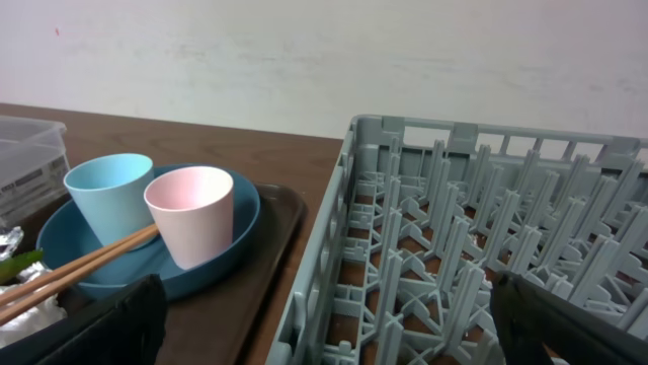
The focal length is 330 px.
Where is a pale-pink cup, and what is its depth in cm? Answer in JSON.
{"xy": [189, 194], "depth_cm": 32.4}
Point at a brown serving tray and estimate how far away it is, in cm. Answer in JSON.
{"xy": [210, 317], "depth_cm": 28.3}
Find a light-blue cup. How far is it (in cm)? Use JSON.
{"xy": [119, 208], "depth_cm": 29.9}
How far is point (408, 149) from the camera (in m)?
0.472
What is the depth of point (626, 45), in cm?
46.6
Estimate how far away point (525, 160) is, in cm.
42.9
